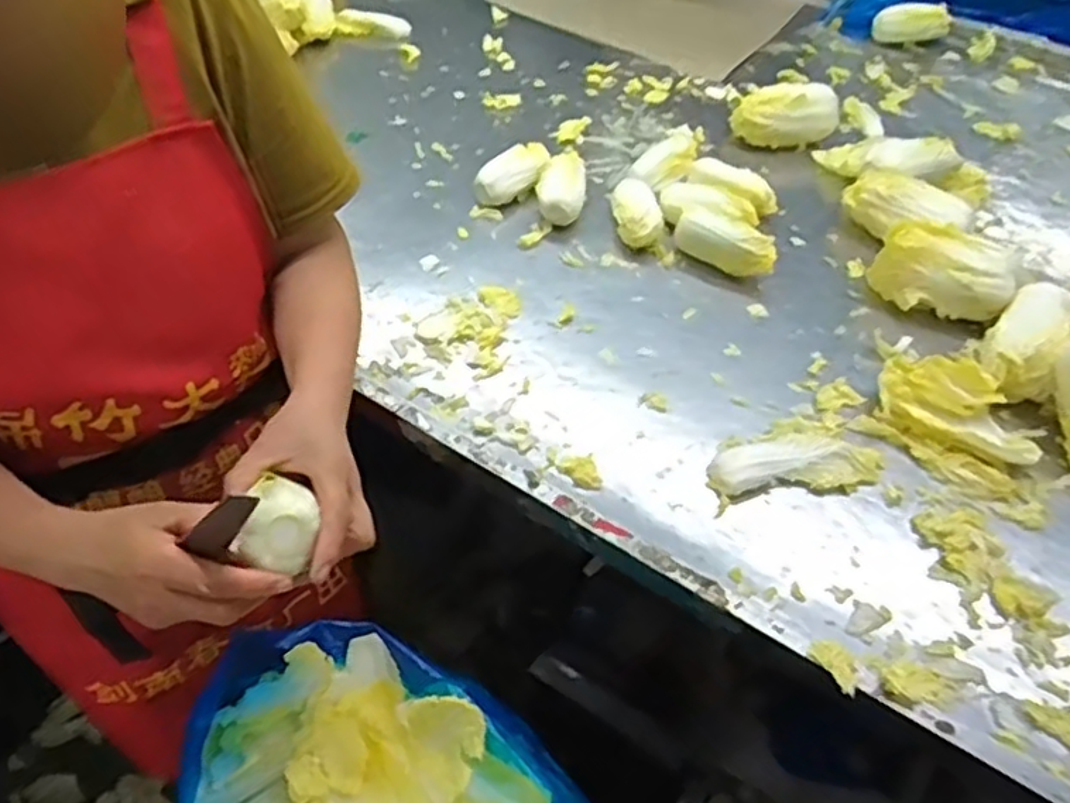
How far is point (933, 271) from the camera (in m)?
0.875
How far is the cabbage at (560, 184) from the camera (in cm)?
100.5
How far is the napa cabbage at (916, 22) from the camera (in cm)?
126.5
